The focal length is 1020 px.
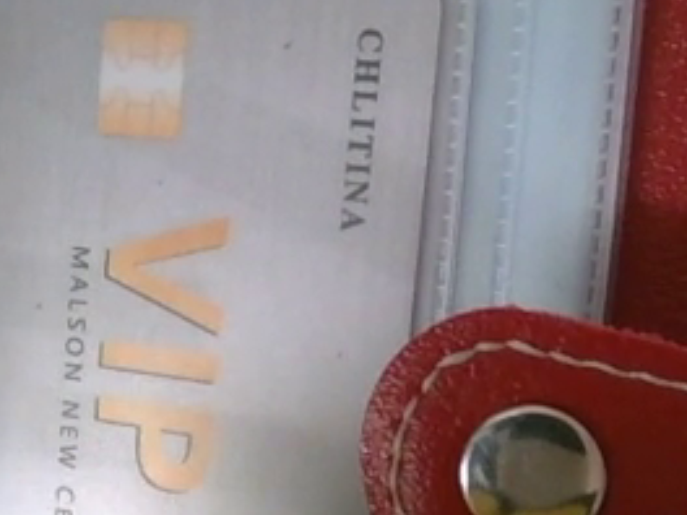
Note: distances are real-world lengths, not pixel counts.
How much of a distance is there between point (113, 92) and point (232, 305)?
2.4 centimetres

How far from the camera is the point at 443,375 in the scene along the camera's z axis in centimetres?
7.1

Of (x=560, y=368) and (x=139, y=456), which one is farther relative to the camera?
(x=139, y=456)

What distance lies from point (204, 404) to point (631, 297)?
40 mm

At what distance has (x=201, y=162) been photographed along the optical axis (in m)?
0.094

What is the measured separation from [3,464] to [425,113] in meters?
0.056

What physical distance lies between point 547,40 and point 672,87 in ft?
0.036

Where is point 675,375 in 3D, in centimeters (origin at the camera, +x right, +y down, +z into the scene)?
(2.2, 0.8, 6.9)

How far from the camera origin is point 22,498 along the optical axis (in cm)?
10.2

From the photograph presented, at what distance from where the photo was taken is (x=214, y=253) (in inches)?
3.71

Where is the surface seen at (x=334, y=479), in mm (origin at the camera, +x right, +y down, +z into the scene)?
(-1, 20, 92)

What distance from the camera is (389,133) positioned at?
8.9cm

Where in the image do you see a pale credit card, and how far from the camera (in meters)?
(157,339), 0.096 meters

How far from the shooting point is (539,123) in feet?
0.284

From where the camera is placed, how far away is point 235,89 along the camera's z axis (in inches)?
3.67

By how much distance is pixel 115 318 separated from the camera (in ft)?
0.320

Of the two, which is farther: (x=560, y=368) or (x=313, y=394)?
(x=313, y=394)
